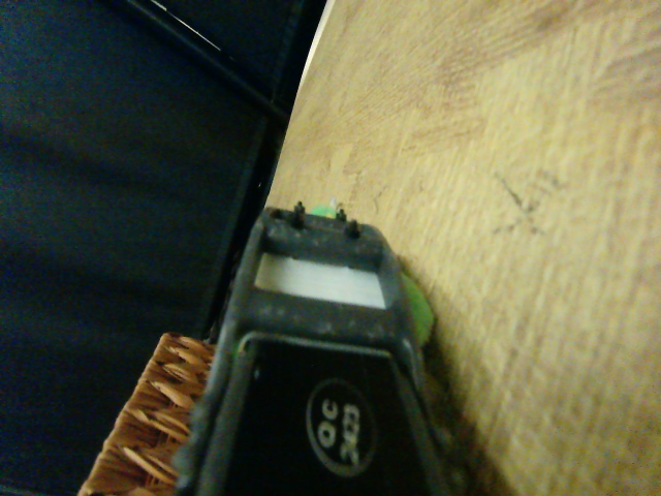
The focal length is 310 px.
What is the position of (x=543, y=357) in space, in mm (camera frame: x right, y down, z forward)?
(40, 21, 48)

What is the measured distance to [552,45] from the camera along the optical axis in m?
0.065

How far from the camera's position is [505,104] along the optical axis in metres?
0.073

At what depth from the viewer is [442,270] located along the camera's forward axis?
7.6cm

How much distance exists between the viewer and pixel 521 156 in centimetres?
6.4

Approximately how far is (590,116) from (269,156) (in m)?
0.756

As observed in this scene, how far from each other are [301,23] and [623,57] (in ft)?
2.488

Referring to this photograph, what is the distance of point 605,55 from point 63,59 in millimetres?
813

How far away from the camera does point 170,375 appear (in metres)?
0.226

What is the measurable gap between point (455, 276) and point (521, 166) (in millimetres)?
27

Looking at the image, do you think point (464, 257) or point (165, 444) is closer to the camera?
point (464, 257)

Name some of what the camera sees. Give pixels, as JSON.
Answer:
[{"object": "green plush", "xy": [415, 310]}]

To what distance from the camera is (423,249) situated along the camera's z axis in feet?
0.284

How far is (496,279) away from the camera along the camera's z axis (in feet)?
0.200

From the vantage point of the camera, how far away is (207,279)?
74.0cm

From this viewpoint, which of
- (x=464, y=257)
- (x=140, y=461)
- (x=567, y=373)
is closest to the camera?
(x=567, y=373)

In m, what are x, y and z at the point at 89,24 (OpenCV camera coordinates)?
(-0.403, -0.393, 0.630)

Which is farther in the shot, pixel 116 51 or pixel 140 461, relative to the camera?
pixel 116 51
